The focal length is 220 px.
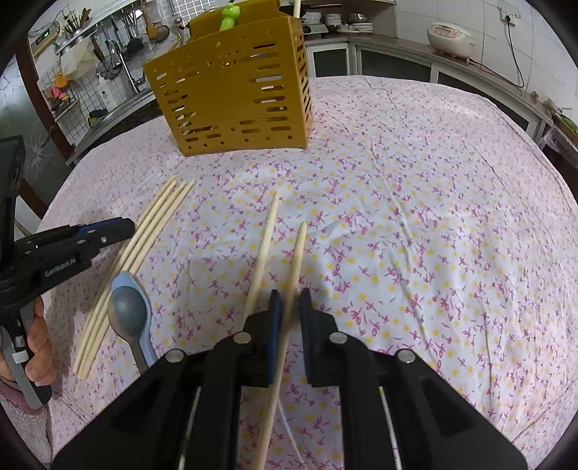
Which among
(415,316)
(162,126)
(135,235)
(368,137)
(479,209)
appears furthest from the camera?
(162,126)

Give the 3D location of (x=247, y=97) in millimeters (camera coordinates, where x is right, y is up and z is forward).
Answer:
(-38, 127, 170)

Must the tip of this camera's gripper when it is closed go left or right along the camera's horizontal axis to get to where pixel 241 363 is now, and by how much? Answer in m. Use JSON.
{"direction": "left", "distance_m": 0.018}

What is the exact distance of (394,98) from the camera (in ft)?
0.839

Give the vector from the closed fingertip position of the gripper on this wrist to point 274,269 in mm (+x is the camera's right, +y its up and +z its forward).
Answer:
(-11, 16, 10)

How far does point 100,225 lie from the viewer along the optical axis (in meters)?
0.138

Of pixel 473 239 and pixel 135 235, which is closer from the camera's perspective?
pixel 473 239

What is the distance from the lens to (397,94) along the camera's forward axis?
264mm

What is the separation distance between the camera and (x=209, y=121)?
0.196 meters

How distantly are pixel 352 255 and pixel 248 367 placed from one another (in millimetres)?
95

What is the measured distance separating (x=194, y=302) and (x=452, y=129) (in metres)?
0.335

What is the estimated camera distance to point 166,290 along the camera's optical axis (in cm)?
14.0

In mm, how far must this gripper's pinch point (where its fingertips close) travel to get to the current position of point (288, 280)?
12

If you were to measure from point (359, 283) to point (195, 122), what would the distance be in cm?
21.7

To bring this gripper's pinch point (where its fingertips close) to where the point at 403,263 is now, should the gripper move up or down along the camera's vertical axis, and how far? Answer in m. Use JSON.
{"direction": "up", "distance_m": 0.020}

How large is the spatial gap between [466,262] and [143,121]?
111.1 centimetres

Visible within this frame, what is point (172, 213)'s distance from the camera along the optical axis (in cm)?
18.4

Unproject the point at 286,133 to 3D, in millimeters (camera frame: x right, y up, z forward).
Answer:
(-4, 100, 199)

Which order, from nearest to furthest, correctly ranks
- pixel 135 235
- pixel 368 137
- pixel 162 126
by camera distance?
pixel 135 235 < pixel 368 137 < pixel 162 126

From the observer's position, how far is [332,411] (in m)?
0.088

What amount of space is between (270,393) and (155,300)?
10.4 cm

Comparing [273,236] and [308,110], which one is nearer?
[273,236]

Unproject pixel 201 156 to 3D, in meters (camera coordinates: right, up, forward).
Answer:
(-0.101, 0.092, 0.228)

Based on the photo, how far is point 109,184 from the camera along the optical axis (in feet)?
0.807

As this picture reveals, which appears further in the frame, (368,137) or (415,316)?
(368,137)

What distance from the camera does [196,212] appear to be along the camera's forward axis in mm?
178

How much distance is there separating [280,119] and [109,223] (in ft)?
0.599
